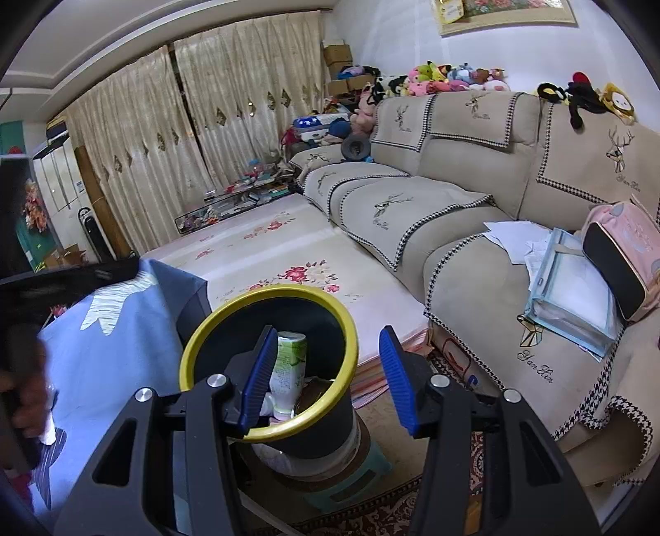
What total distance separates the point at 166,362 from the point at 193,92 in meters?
2.781

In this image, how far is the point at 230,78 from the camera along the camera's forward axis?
1.920 m

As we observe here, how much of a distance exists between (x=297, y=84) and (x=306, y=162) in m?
1.170

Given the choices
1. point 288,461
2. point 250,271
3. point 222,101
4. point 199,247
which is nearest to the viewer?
point 288,461

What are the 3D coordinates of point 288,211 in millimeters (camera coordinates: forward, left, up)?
(2007, 316, 477)

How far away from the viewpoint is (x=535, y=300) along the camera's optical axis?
402 millimetres

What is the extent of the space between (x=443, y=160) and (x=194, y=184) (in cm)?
243.3

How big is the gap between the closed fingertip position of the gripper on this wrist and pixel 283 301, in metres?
0.249

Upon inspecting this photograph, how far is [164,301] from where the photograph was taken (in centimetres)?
35.9

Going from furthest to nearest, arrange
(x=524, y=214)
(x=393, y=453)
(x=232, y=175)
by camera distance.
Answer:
(x=232, y=175), (x=524, y=214), (x=393, y=453)

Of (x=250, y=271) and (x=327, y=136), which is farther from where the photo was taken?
(x=327, y=136)

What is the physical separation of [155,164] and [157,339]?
2665 mm

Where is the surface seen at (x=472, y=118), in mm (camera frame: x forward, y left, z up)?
(941, -714, 751)

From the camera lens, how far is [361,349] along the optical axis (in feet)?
2.644

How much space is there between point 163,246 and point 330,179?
1.869 m

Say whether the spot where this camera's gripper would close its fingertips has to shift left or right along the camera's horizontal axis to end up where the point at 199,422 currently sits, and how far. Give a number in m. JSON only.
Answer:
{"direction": "left", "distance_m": 0.036}

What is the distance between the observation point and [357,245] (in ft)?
4.409

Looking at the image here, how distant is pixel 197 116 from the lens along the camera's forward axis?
2036 millimetres

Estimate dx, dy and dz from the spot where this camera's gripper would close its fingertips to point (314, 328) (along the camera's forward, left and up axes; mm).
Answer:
(239, 21, -50)

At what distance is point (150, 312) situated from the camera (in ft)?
1.048

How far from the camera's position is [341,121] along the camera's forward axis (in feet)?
6.312

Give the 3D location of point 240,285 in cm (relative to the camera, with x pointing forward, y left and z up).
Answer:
(126.9, 45.5, -7.8)

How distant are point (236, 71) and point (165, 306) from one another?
2701mm

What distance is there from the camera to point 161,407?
0.061m

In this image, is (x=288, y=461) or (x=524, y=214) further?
(x=524, y=214)

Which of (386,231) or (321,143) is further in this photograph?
(321,143)

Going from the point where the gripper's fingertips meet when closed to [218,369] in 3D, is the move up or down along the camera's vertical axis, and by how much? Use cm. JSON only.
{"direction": "down", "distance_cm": 11.2}
